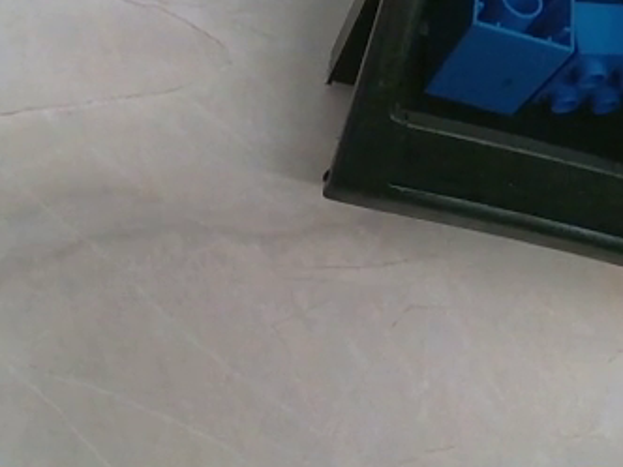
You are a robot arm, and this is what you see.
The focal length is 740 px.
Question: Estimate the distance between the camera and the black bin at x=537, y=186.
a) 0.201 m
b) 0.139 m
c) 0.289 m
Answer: a

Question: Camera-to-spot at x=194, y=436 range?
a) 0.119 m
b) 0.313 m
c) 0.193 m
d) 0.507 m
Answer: c

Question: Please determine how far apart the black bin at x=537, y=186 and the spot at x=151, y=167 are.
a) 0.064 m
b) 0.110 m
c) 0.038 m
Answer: b

